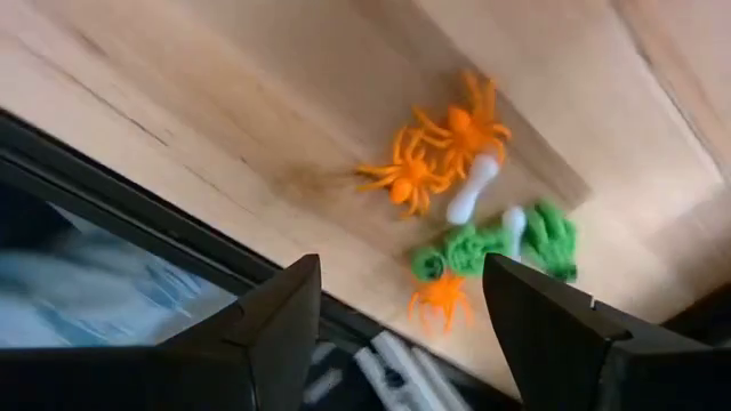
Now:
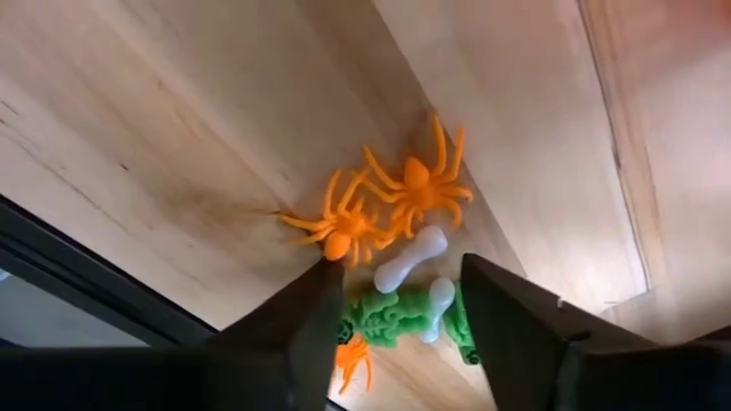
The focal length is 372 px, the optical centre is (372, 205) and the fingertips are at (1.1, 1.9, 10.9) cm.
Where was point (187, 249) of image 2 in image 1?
[294, 219]
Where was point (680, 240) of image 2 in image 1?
out of view
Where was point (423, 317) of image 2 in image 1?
[502, 245]
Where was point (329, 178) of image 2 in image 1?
[391, 136]
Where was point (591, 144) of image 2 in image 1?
[617, 53]
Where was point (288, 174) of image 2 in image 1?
[360, 138]
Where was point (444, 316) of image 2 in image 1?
[522, 243]
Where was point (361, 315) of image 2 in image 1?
[446, 249]
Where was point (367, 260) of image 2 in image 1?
[426, 204]
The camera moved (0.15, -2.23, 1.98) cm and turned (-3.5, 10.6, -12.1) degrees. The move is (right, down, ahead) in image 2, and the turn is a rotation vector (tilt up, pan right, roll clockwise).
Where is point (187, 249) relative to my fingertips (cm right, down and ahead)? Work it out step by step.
Same point in image 1: (294, 219)
Lens distortion: small
With the camera's turn undone = (294, 219) rotated by (3.5, -10.6, 12.1) degrees = (220, 171)
Parallax in y = 171 - 249 = -78 px
Pixels from centre = 171 - 205 = -34 px
Depth = (focal length × move down - pixels from centre × move ahead) / parallax = (372 × (-2.23) - (-34) × 1.98) / (-78) = (-829.56 - (-67.32)) / (-78) = -762.24 / (-78) = 9.8 cm
Right of the camera = (x - centre x) × depth / focal length = (187 - 372) × 9.8 / 372 = -4.9 cm
Down from the camera = (y - centre y) × depth / focal length = (249 - 205) × 9.8 / 372 = 1.2 cm
Offset = (right, down, depth) - fingertips = (-4.9, 1.2, 9.8) - (1.1, 1.9, 10.9) = (-6.0, -0.7, -1.1) cm
Between the fingers? no
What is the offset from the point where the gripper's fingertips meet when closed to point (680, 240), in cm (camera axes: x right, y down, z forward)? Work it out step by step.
Same point in image 1: out of view, so can't triangulate
Depth by eye ≈ 12.1 cm
Right of the camera = (x - centre x) × depth / focal length = (680 - 372) × 12.1 / 372 = 10.0 cm
Down from the camera = (y - centre y) × depth / focal length = (240 - 205) × 12.1 / 372 = 1.1 cm
Offset = (right, down, depth) - fingertips = (10.0, 1.1, 12.1) - (1.1, 1.9, 10.9) = (8.9, -0.8, 1.2) cm
Between the fingers? no
